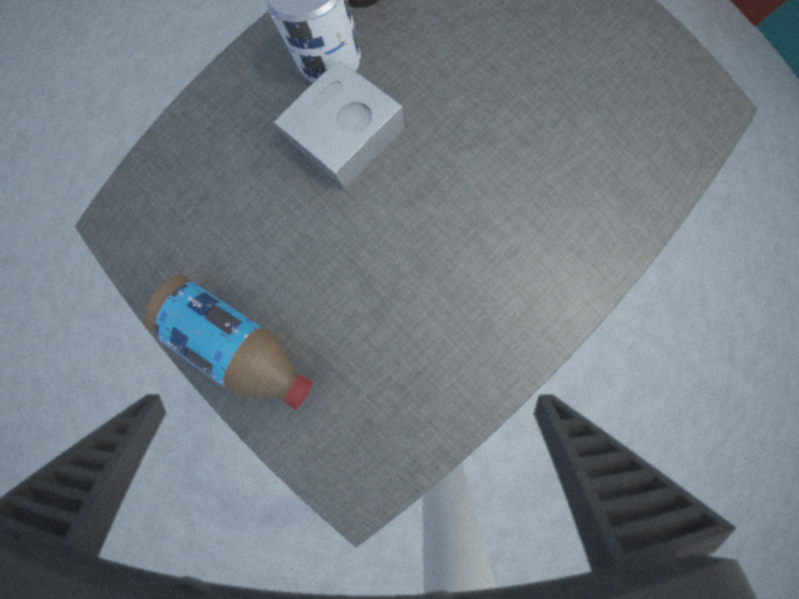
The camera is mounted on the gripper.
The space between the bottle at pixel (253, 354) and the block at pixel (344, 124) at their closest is 14.9cm.
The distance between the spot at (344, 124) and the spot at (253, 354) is 21.4cm.
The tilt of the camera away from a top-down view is 2°.
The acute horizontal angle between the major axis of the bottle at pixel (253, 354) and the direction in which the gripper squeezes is 31°.
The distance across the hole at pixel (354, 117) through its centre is 3.1cm.
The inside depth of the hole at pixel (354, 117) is 0.8cm.
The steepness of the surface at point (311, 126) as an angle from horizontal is 0°.
